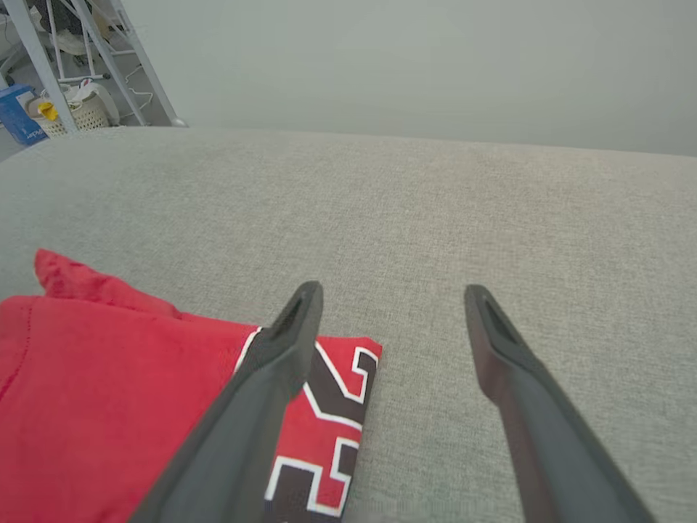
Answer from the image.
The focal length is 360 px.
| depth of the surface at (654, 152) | 434 mm |
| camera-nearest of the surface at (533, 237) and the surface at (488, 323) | The surface at (488, 323) |
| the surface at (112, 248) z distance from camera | 297 mm |
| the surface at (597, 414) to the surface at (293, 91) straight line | 608 mm |
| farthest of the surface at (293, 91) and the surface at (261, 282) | The surface at (293, 91) |
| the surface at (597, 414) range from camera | 162 mm |
